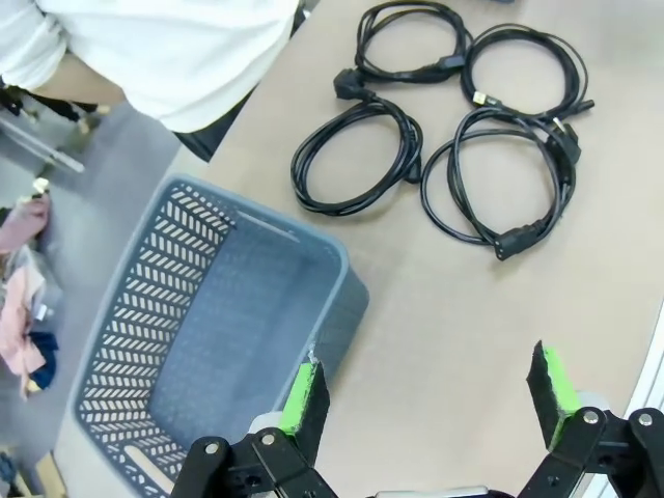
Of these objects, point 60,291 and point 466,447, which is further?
point 60,291

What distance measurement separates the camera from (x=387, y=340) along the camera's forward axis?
372 millimetres

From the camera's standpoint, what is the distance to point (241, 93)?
0.54m

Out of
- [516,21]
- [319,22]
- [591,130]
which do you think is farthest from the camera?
[319,22]

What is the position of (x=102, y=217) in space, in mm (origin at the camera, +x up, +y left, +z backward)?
(213, 1313, -1856)

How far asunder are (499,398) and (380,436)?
0.12m

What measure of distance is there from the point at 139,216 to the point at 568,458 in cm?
199.4

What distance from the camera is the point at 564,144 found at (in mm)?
337

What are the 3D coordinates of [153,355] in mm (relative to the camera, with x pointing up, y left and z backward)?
(-123, 221, -415)

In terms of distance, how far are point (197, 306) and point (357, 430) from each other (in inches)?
9.43

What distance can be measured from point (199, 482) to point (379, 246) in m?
0.34

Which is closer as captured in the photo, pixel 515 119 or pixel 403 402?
pixel 403 402

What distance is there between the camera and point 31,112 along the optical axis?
2380 millimetres

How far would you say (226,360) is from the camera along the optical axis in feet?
1.35

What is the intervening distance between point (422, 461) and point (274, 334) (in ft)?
0.68

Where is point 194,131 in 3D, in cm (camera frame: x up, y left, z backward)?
(21.3, 23.9, -59.6)

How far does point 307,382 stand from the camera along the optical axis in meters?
0.13

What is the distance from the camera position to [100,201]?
1901 millimetres

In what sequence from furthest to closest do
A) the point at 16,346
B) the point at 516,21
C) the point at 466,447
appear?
1. the point at 16,346
2. the point at 516,21
3. the point at 466,447

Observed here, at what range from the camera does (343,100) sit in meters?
0.47

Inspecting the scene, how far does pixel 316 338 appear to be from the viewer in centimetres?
27.2

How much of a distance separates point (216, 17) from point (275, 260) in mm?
350
